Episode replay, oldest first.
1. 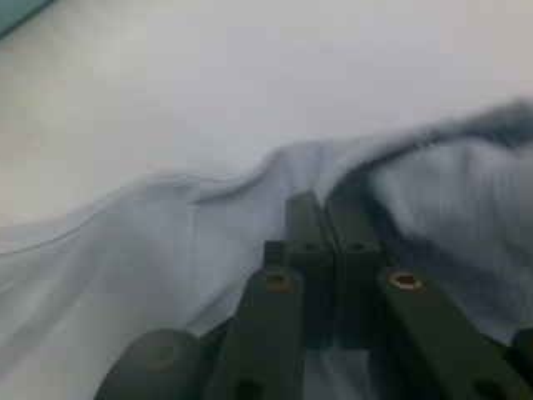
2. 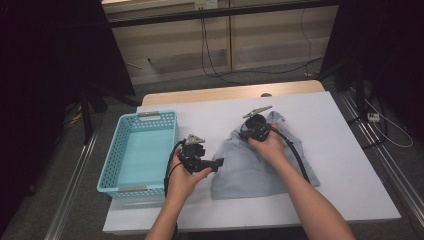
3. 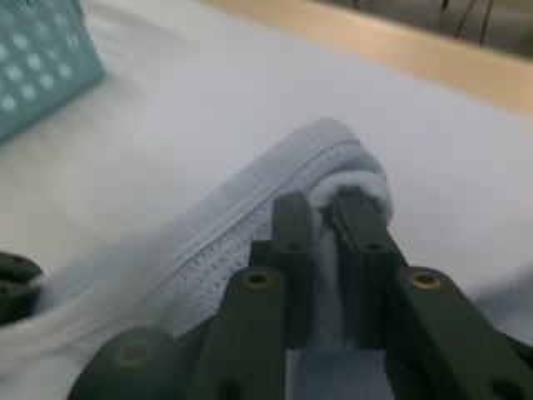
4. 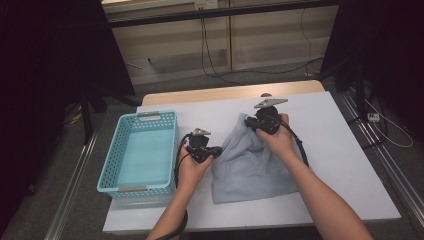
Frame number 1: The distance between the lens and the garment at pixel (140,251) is 13.6 centimeters.
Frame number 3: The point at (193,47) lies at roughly 32.2 centimeters from the camera.
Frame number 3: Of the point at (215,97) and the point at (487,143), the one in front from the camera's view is the point at (487,143).
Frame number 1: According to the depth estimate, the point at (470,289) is 10.4 centimeters from the camera.
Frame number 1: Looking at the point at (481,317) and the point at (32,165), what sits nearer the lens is the point at (481,317).
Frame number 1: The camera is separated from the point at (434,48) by 16.9 centimeters.
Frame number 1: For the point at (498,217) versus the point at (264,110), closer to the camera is the point at (498,217).
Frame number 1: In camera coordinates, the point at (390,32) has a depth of 17.8 centimeters.
